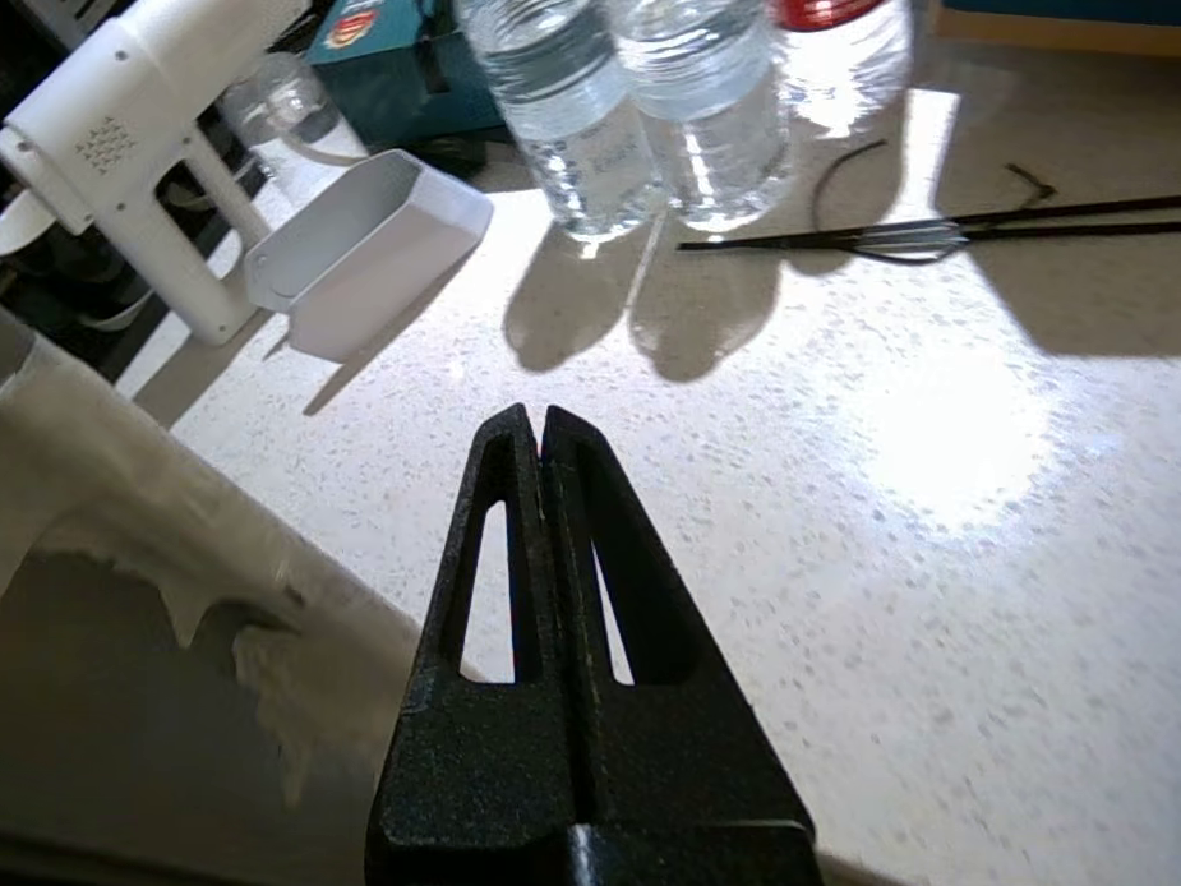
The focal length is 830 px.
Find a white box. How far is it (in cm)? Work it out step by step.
Pixel: (363, 245)
Edge pixels: (287, 317), (446, 175)
Size in the image = sqrt((446 - 287)^2 + (317 - 175)^2) = 213 px
True size ≈ 14.4 cm
Distance from the camera = focal length * true size / size in the image = 830 * 14.4 / 213 = 56.1 cm
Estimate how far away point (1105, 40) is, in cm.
40.0
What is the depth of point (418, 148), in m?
0.674
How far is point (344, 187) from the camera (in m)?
0.604
